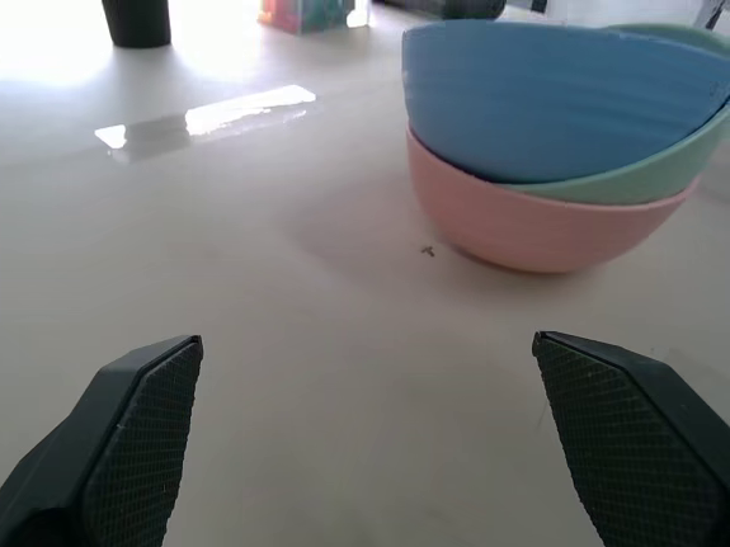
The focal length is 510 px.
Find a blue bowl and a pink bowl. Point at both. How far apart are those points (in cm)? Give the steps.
Blue bowl: pixel (517, 102), depth ≈ 18.4 cm
Pink bowl: pixel (514, 229), depth ≈ 21.0 cm
Difference across the image ≈ 4.4 cm
Depth difference = 21.0 - 18.4 = 2.6 cm
Distance = sqrt(difference across the image^2 + depth difference^2) = sqrt(4.4^2 + 2.6^2) = 5.1 cm
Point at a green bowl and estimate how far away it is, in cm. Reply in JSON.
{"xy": [663, 174], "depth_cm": 18.7}
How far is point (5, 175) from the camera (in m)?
0.291
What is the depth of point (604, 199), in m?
0.192
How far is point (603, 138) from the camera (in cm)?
18.1
